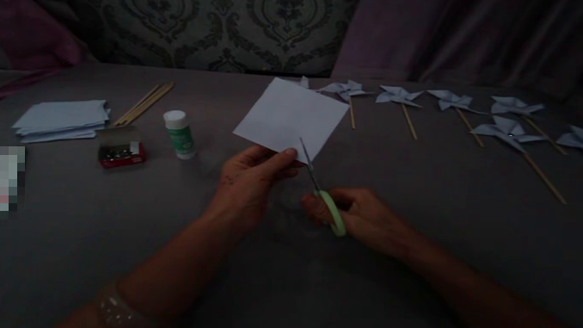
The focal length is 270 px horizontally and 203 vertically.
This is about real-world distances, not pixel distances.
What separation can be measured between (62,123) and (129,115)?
0.10 m

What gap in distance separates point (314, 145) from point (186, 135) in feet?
0.63

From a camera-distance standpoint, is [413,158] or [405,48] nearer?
[413,158]

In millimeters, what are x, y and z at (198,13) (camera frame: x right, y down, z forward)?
(-254, -541, 654)

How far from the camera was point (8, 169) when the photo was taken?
1.085 feet

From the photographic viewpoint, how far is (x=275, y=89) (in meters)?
0.31

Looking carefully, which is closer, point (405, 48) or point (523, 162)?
point (523, 162)

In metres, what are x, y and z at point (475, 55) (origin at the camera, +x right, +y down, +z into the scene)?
(0.463, -0.362, 0.660)

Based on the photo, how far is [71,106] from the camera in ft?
1.60

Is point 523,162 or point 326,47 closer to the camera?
point 523,162

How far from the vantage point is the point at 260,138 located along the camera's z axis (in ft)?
1.01

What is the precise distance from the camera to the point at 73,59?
64.0cm

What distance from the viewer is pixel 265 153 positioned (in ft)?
1.03

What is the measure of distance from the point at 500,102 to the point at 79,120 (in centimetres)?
88.2

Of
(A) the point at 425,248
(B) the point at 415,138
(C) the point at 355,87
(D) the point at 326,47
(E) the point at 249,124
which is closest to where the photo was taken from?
(A) the point at 425,248

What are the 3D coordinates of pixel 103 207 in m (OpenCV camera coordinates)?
(-0.238, 0.071, 0.356)

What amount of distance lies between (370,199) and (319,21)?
0.66 meters

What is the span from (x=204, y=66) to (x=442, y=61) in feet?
2.24

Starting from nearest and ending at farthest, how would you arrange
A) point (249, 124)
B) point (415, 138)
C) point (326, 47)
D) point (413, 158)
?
1. point (249, 124)
2. point (413, 158)
3. point (415, 138)
4. point (326, 47)

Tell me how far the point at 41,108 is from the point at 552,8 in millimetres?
1075

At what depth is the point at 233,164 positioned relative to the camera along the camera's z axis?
0.30m

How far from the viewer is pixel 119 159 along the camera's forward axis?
391mm

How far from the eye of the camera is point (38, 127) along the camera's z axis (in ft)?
1.41
